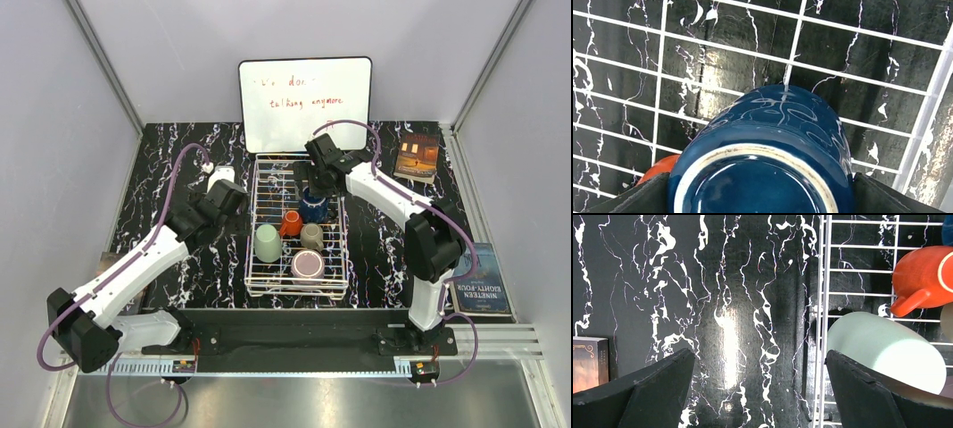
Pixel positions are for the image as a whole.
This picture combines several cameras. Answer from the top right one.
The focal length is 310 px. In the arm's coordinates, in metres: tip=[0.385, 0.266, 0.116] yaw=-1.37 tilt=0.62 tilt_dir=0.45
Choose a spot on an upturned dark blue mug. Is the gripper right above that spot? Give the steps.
Upturned dark blue mug: pixel (759, 207)
Spot straight below the gripper: (762, 180)
Offset right in the picture ~ 0.004 m
Offset up in the picture ~ -0.001 m
Picture right, in the arm's axes = (cos(yaw), sin(yaw)) = (cos(-1.37), sin(-1.37)) = (0.199, -0.980)
Picture up, in the arm's axes = (-sin(yaw), cos(yaw)) = (0.980, 0.199)
Move = offset right * picture right + offset up * picture up = 0.004 * (0.199, -0.980) + (-0.001) * (0.980, 0.199) = (0.000, -0.004) m
New position = tip + move = (0.385, 0.266) + (0.000, -0.004) = (0.385, 0.262) m
Length of the move = sqrt(0.000**2 + (-0.004)**2) = 0.004 m
Lined up (within 0.02 m)? 0.004 < 0.02, so yes
